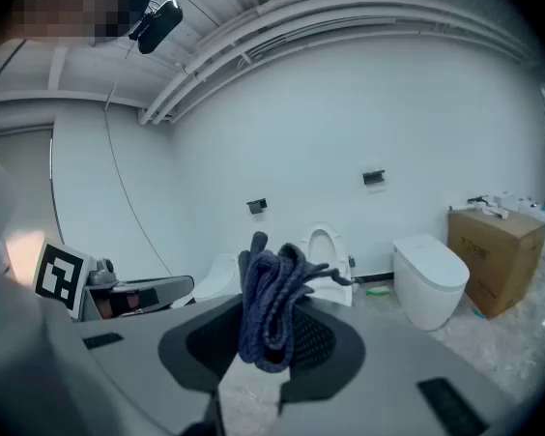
Q: Of point (184, 224) and point (255, 159), which lies nearer to the camera?
1) point (184, 224) 2) point (255, 159)
A: 2
Q: What's the camera's distance to point (170, 101)?
1) 2.36 m 2) 0.64 m 3) 1.23 m
A: 3
Q: Estimate the camera's range to point (312, 169).
1) 5.97 m 2) 2.81 m 3) 12.69 m 4) 1.32 m
A: 4
Q: Need depth of point (301, 218) from the camera.
1) 0.31 m 2) 0.15 m 3) 0.68 m 4) 1.46 m
A: 4
Q: Say the depth of point (377, 189).
1) 0.56 m 2) 1.17 m 3) 0.27 m
A: 2
Q: how far between point (170, 101) and point (255, 159)
1) 1.31 m 2) 0.91 m
A: 1
Q: How far into the scene is point (150, 260), counting from the camera?
1) 1.30 m 2) 2.70 m 3) 0.30 m 4) 0.62 m
A: 1
